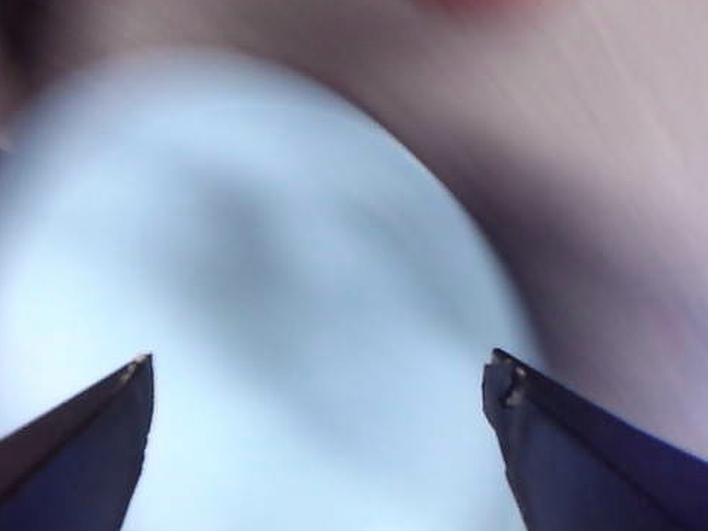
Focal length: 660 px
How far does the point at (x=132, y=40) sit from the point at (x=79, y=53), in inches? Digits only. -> 0.9
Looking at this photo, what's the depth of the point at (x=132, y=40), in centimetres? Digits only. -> 24.7
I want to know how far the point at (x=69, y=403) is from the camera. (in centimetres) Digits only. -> 9.4
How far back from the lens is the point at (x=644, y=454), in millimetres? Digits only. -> 80
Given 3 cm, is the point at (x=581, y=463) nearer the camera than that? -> No
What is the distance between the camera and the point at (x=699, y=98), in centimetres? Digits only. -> 19.1
